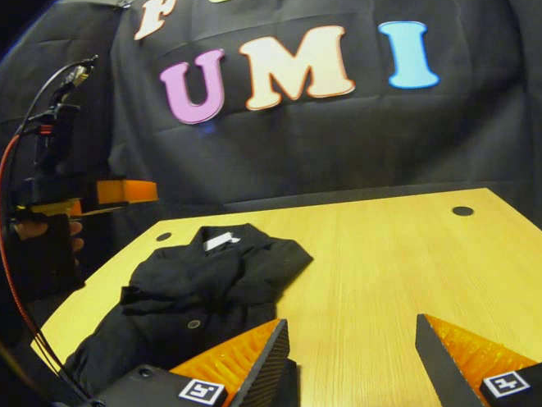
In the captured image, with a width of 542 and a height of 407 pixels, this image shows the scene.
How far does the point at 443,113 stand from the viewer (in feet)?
2.348

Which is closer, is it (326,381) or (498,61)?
(326,381)

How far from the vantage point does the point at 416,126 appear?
0.767 m

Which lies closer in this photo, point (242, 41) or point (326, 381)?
point (326, 381)

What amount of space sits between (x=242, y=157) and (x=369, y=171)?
46.4 centimetres

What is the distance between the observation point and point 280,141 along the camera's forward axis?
930 millimetres

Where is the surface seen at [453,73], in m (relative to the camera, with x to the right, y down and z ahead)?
(0.549, -0.517, 0.644)

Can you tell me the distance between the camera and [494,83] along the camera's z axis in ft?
1.978

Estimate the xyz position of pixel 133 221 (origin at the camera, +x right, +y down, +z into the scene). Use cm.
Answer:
(-68.5, 7.8, 119.3)

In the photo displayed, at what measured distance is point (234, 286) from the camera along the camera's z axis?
15.80 inches

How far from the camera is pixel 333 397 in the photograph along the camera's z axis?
0.660ft

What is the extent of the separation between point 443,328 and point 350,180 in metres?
0.857

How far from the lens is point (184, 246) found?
0.668 m

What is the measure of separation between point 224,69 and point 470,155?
947mm

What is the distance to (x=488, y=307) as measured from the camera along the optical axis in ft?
0.778

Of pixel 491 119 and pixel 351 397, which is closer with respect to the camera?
pixel 351 397

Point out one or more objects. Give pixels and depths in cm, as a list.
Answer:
- wooden table (415, 278): 34.6 cm

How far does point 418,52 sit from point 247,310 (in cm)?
93.0
